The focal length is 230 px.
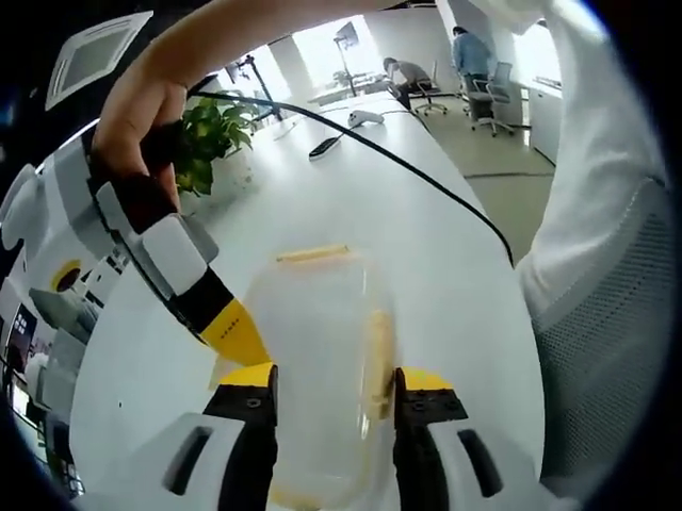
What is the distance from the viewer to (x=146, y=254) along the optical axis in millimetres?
73

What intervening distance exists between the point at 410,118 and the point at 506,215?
1061mm

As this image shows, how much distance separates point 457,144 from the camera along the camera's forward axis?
6.453ft

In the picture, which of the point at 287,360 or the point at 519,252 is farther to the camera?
the point at 519,252

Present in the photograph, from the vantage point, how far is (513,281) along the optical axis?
17.5 centimetres

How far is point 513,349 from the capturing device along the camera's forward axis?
13.6cm

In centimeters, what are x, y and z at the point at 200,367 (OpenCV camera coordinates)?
(-17.2, 13.2, 22.3)

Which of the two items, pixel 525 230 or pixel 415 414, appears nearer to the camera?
pixel 415 414

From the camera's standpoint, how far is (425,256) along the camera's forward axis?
0.23 m

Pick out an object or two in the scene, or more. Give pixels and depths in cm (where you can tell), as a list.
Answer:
- clear plastic container [319, 341]
- white table [457, 278]: 20.2 cm
- potted plant [209, 138]: 41.3 cm
- black cable [411, 167]
- white sleeve [591, 176]

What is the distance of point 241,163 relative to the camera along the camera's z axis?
0.49 meters

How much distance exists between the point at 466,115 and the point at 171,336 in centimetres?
412.3

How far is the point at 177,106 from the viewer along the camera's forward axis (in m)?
0.09

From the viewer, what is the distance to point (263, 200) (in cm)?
47.1

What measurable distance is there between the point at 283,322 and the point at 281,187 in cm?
35.0

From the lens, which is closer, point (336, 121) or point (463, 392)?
point (463, 392)

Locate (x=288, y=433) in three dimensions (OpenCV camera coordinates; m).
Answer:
(-0.043, 0.148, 0.151)

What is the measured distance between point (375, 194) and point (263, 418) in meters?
0.34
